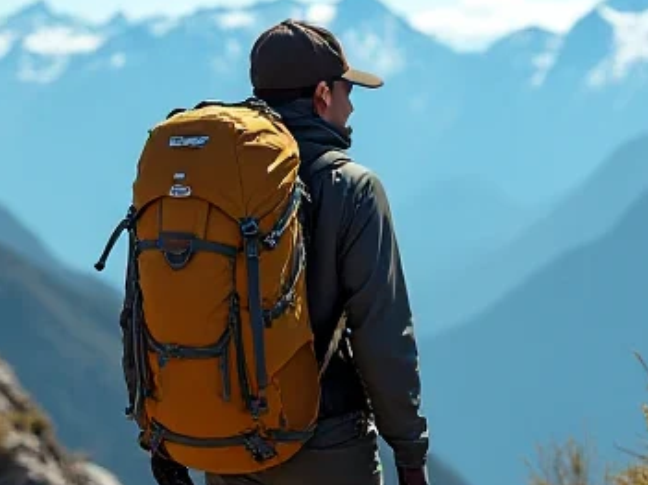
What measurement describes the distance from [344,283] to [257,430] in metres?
0.63

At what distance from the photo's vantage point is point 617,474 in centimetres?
758

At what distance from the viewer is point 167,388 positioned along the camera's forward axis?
4395 mm

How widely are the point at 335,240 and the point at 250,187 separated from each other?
40 centimetres

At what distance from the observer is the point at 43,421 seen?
1793 cm

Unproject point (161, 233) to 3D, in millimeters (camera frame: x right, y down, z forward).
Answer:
(-565, -30, 4375)

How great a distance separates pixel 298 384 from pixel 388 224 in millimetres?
675

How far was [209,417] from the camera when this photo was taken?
14.2ft

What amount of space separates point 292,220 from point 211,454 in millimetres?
877

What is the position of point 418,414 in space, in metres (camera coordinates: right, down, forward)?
(0.34, 0.62, 4.45)

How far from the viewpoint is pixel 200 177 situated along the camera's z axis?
4.33m

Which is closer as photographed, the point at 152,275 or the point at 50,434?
the point at 152,275

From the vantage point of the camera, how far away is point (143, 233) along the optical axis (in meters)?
4.46

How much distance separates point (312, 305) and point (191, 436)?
0.64 metres

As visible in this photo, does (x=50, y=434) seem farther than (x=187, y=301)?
Yes

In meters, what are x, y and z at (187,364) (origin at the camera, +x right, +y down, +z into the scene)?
(-0.47, 0.43, 4.33)

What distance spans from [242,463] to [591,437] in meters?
4.95

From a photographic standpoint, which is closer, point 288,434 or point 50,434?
point 288,434

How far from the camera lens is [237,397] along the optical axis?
426 cm

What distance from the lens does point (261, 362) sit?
13.8 ft

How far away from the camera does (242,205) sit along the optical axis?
4285 mm
